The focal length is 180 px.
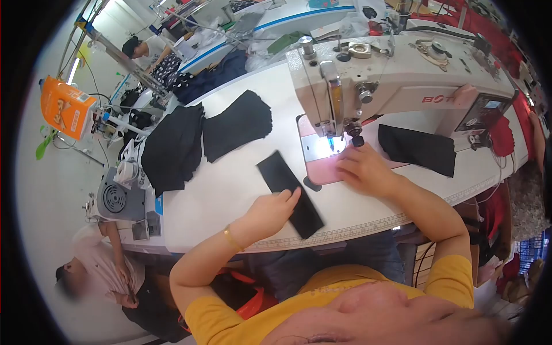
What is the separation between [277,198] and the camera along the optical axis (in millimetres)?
311

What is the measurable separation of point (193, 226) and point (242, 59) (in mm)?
701

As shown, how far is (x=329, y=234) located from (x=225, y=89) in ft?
1.848

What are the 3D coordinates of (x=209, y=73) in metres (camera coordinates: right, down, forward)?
(-0.375, -0.510, 0.681)

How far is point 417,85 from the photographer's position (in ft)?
0.477

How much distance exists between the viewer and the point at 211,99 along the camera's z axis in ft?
1.776

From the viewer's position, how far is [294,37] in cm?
58.9

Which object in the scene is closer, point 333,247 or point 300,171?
point 300,171

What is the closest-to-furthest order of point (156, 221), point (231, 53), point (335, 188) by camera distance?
point (335, 188), point (156, 221), point (231, 53)

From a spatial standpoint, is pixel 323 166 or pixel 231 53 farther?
pixel 231 53

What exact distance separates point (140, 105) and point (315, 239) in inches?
51.54

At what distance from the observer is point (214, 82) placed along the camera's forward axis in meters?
0.665

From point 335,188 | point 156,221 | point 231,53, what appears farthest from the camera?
point 231,53

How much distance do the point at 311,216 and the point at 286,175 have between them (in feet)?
0.342

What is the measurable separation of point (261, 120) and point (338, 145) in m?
0.208

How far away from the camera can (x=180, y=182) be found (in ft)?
1.540

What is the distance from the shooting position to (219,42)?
26.04 inches

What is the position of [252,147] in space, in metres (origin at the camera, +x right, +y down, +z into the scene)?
(-0.086, -0.079, 0.431)

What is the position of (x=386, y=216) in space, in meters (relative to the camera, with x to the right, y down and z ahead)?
(0.198, 0.073, 0.306)

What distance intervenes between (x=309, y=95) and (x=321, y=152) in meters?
0.213

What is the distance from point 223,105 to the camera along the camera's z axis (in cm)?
50.2

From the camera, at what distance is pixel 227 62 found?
646 mm
